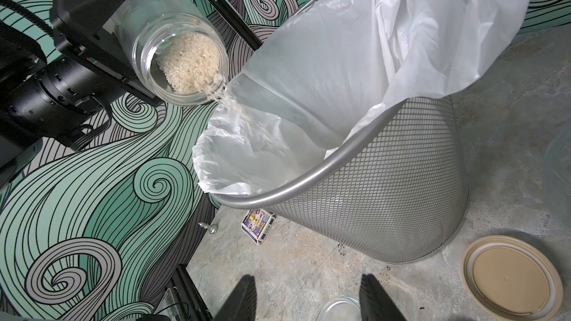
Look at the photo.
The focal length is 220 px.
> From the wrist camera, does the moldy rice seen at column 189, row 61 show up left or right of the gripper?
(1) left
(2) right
(1) left
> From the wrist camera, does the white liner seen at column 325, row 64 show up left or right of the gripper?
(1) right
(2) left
(1) right
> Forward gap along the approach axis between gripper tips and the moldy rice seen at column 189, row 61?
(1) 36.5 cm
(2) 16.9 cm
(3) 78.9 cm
(2) 16.9 cm
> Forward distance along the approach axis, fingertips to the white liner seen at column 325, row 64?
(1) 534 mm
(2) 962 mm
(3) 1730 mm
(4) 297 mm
(4) 297 mm
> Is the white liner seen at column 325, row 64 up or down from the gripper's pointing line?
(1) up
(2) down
(1) up
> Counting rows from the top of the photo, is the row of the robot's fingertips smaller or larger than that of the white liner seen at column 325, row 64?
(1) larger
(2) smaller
(1) larger
